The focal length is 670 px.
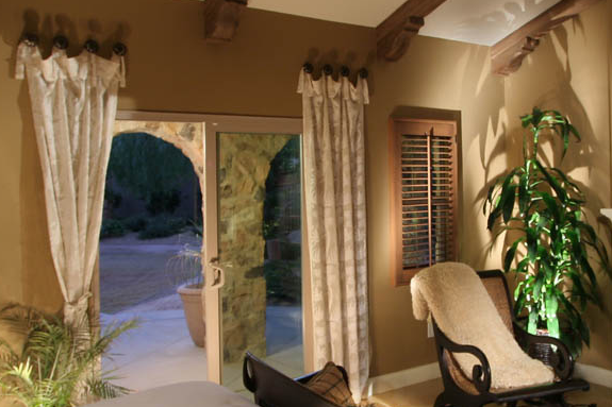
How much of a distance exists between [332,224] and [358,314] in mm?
661

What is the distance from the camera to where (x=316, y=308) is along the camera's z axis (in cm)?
458

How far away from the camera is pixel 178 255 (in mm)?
4548

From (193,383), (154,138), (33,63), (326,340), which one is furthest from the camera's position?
(154,138)

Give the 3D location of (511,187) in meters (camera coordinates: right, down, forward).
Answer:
(1.47, -0.11, 4.64)

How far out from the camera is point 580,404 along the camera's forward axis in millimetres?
4252

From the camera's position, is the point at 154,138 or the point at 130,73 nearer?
the point at 130,73

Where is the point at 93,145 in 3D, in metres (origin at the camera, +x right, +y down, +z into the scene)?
(-1.13, -0.31, 3.93)

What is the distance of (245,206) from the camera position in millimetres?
4497

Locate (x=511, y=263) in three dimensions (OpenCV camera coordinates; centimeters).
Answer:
(160, 46, 504)

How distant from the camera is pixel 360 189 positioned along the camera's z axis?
4.74m

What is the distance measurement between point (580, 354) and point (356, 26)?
9.60 ft

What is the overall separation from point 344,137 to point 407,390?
1907 mm

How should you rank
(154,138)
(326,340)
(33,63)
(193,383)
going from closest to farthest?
(193,383), (33,63), (326,340), (154,138)

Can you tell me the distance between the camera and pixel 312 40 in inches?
185

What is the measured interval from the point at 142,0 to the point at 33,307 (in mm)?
1829

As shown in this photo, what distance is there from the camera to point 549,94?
5035 millimetres

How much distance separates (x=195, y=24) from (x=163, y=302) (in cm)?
312

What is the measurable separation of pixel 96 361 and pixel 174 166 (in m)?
1.98

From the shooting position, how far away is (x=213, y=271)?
4.33m

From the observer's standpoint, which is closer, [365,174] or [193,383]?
[193,383]

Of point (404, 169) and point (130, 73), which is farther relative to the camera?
point (404, 169)

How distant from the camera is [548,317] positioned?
445cm
